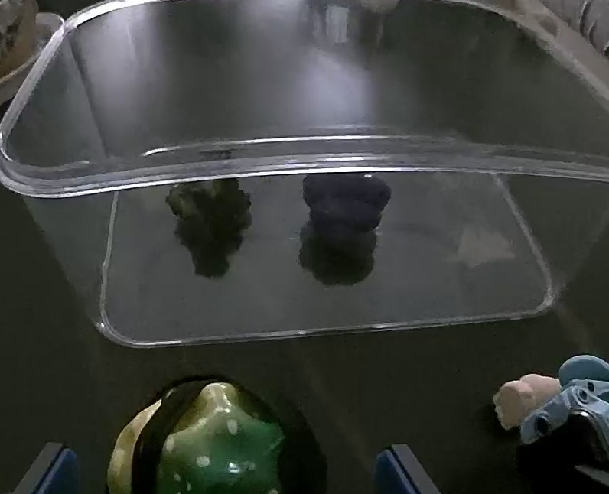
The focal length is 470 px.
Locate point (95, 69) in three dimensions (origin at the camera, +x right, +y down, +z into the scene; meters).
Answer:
(-0.097, -0.091, 0.203)

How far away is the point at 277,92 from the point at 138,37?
3.25 inches

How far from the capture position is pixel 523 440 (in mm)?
137

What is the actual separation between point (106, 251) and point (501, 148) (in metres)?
0.12

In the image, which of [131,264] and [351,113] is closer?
[131,264]

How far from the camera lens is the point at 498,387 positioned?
18.2 centimetres

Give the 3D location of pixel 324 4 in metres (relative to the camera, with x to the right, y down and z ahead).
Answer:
(0.014, -0.125, 0.221)

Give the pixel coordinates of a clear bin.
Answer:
[324,154]

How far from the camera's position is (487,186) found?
134mm

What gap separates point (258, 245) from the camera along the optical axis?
0.14 metres

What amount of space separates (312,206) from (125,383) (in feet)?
0.34

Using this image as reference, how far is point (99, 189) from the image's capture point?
0.355 feet

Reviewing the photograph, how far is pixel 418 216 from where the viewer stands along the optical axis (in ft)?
0.46

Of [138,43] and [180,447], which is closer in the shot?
[180,447]

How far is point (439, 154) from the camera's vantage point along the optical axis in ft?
0.40

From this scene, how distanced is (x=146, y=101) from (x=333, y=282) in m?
0.16

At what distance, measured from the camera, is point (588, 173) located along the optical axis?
0.13 m

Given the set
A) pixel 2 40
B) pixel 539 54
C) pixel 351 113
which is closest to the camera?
pixel 539 54
